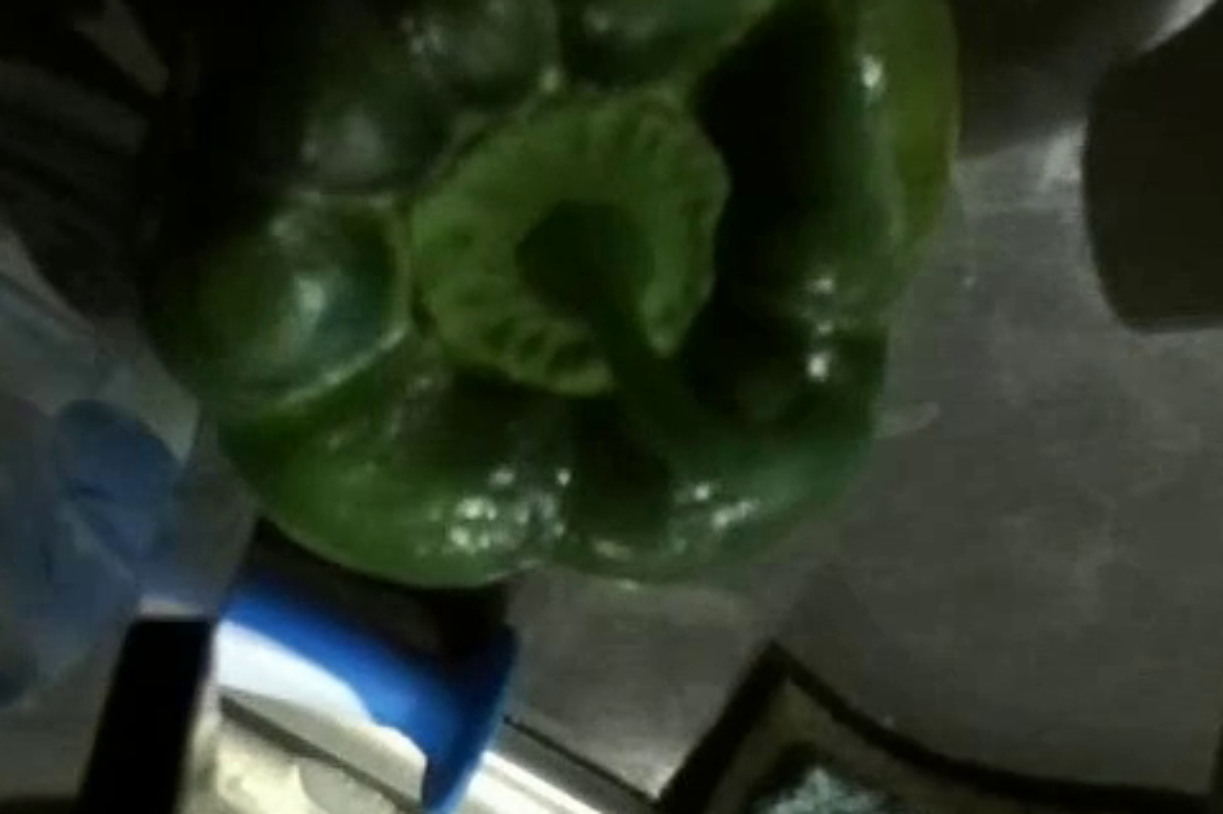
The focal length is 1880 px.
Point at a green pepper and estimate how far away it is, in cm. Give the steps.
Location: (556, 165)
Endpoints: (151, 231), (938, 200)
Size in the image = √((938 - 151)² + (231 - 200)²) = 788 px
Actual size ≈ 7.2 cm
Depth = focal length · actual size / size in the image = 1880 · 7.2 / 788 = 17.2 cm
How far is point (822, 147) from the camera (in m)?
0.17
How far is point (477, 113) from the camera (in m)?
0.17
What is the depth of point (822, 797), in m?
0.27
